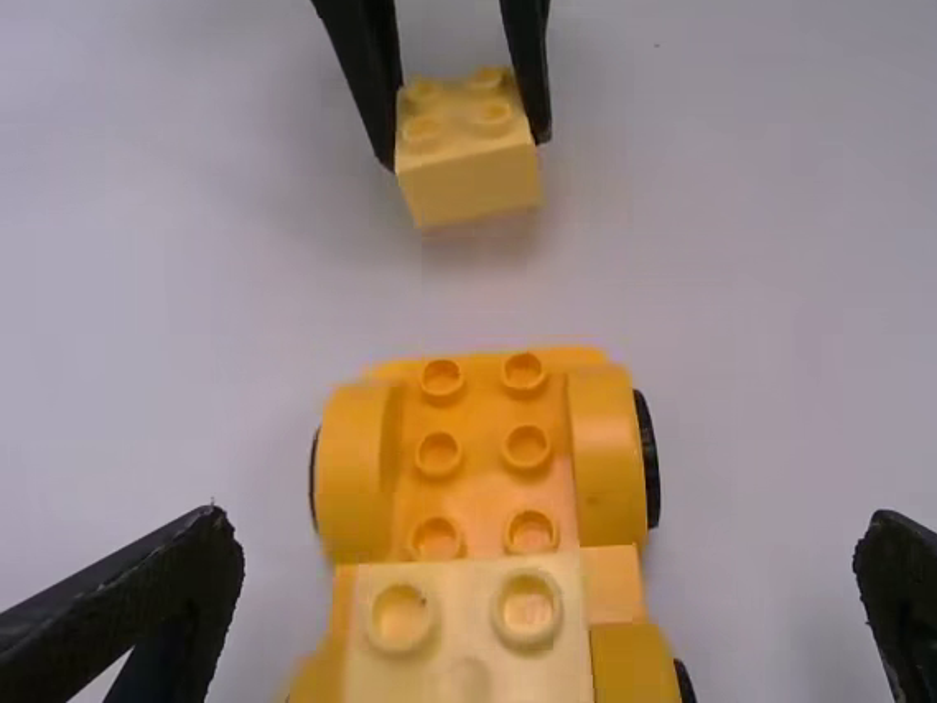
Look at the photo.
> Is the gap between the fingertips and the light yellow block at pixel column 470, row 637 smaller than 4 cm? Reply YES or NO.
YES
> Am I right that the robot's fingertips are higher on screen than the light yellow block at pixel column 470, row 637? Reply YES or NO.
YES
